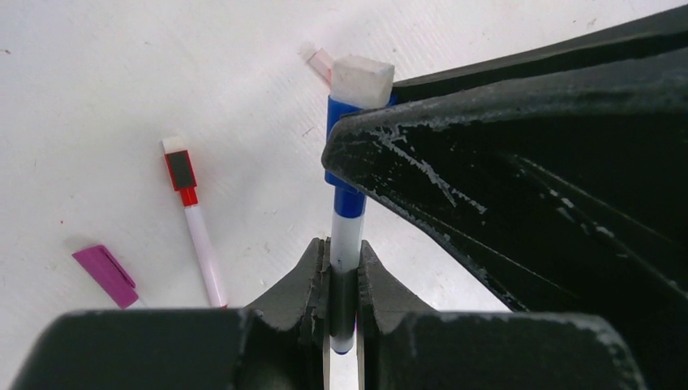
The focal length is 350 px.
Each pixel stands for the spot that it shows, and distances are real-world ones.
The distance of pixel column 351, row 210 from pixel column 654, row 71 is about 7.0cm.
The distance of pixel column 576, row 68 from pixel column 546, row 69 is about 0.5cm.
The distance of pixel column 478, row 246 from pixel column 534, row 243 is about 1.1cm.
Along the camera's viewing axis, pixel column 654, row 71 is 5.2cm out.
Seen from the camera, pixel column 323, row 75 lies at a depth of 25.2cm.
